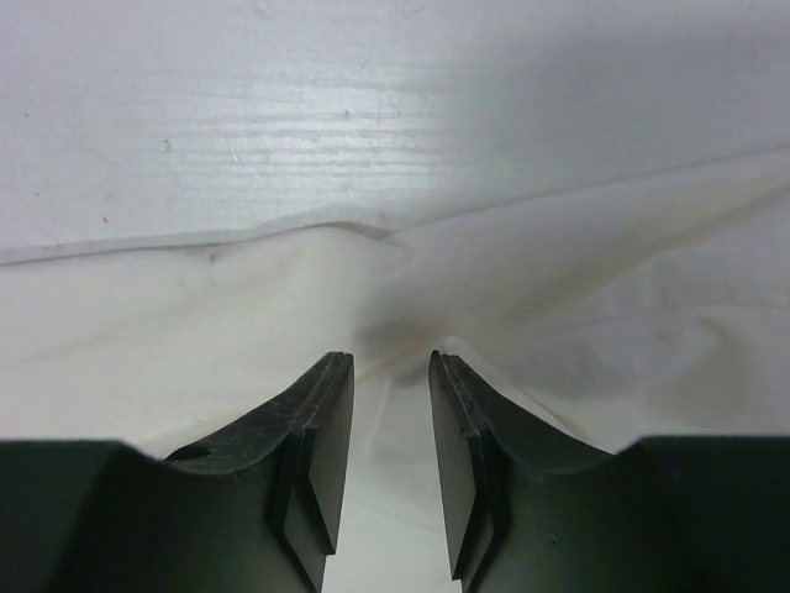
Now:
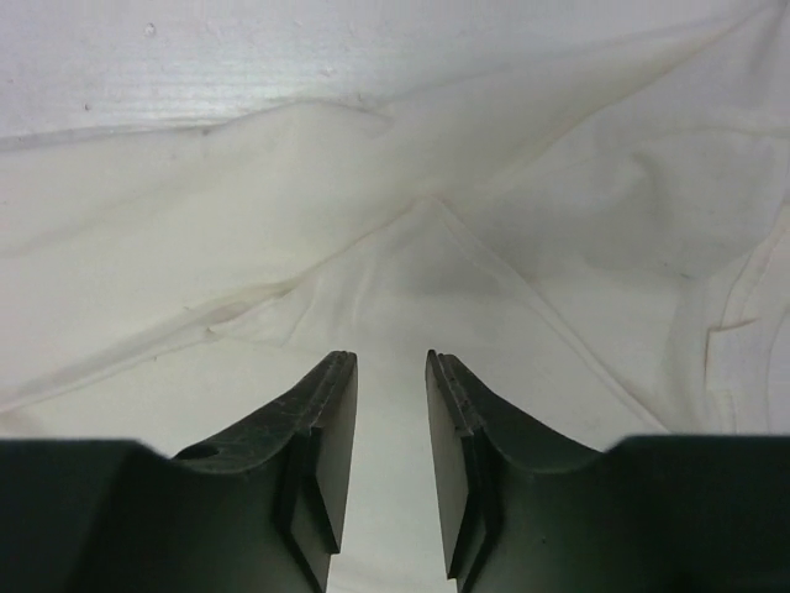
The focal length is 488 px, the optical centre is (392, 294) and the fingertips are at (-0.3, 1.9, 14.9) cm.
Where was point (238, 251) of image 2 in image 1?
[249, 369]
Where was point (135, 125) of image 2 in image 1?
[152, 238]
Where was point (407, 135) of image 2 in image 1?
[432, 260]
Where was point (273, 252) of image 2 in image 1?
[282, 375]
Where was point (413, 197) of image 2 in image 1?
[435, 333]
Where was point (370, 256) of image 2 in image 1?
[385, 387]
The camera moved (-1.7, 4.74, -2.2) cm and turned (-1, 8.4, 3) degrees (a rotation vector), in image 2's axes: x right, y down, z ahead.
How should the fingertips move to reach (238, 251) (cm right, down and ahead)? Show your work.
In image 1: (249, 369)
Lens distortion: small
Corrected for the turn = (249, 369) rotated by (1, -8.4, -3) degrees = (172, 374)
Disparity in y = 374 - 251 = 123 px
Pixels from centre = 374 - 294 = 80 px
Depth = (focal length * move down - pixels from centre * move ahead) / disparity = (488 * 4.74 - 80 * (-2.2)) / 123 = (2313.12 - (-176)) / 123 = 2489.12 / 123 = 20.2 cm
Right of the camera = (x - centre x) * depth / focal length = (238 - 392) * 20.2 / 488 = -6.4 cm
Down from the camera = (y - centre y) * depth / focal length = (251 - 294) * 20.2 / 488 = -1.8 cm
Offset = (right, down, depth) - fingertips = (-6.4, -1.8, 20.2) - (-0.3, 1.9, 14.9) = (-6.1, -3.7, 5.3) cm
Between the fingers? no
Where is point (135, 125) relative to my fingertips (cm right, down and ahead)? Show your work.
In image 1: (152, 238)
Lens distortion: small
Corrected for the turn = (152, 238) rotated by (1, -8.4, -3) degrees = (52, 240)
Disparity in y = 240 - 125 = 115 px
Pixels from centre = 240 - 294 = -54 px
Depth = (focal length * move down - pixels from centre * move ahead) / disparity = (488 * 4.74 - (-54) * (-2.2)) / 115 = (2313.12 - 118.8) / 115 = 2194.32 / 115 = 19.1 cm
Right of the camera ~ -10.3 cm
Down from the camera ~ -6.7 cm
Offset = (right, down, depth) - fingertips = (-10.3, -6.7, 19.1) - (-0.3, 1.9, 14.9) = (-10.0, -8.6, 4.2) cm
Between the fingers? no
